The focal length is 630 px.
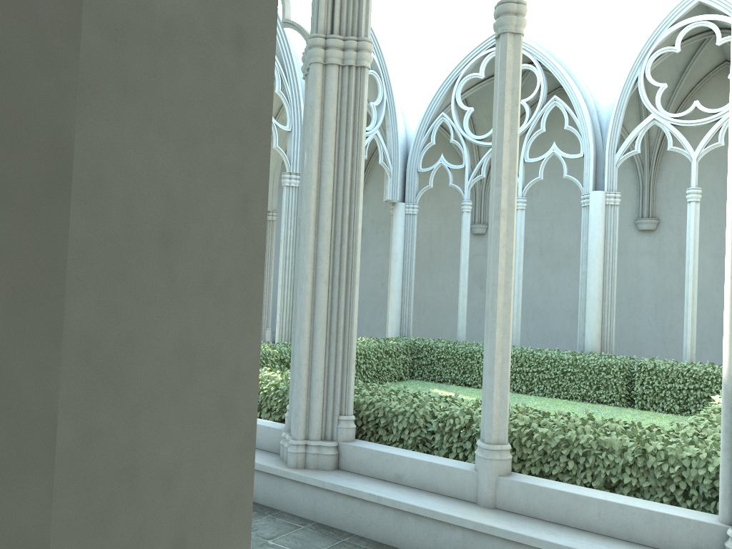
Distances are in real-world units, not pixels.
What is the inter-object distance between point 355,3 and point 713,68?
42.6 feet

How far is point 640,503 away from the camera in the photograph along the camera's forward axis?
13.3 feet

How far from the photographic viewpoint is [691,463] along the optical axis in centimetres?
433

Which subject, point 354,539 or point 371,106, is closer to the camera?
point 354,539

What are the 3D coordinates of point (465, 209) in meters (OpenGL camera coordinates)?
(2.22, 1.45, -14.24)

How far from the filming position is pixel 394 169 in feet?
48.0

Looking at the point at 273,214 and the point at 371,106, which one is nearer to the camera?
the point at 371,106

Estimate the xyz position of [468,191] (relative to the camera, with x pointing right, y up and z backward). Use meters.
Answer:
(2.31, 1.86, -14.30)

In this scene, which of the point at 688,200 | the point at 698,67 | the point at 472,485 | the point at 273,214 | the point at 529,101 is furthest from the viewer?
the point at 273,214

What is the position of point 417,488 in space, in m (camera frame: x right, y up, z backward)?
(0.40, -1.66, -4.92)

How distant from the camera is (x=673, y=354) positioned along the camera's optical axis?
15448 millimetres

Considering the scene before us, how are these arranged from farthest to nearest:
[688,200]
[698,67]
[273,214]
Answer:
[273,214] > [698,67] > [688,200]

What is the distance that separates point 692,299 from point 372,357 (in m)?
5.95

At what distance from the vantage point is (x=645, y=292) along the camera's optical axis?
15.9 metres

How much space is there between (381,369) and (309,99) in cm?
821

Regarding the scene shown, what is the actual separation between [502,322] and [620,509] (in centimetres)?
144

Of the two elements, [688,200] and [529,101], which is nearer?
[688,200]

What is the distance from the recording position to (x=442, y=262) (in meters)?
19.3

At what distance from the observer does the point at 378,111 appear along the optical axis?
14.3 metres

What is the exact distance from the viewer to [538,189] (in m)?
17.7

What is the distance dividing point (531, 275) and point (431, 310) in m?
3.34

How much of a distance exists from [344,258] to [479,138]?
9587mm

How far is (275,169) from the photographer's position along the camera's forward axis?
17766 mm
